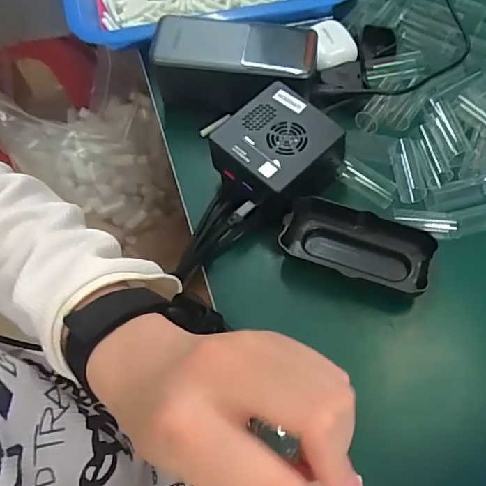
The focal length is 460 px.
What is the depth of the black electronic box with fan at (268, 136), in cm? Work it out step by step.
Edges: (239, 110), (321, 192)
Physical size ≈ 9.0 cm
Size in the image = √((321 - 239)² + (192 - 110)²) = 116 px
Distance = focal length · physical size / size in the image = 460 · 9.0 / 116 = 35.7 cm
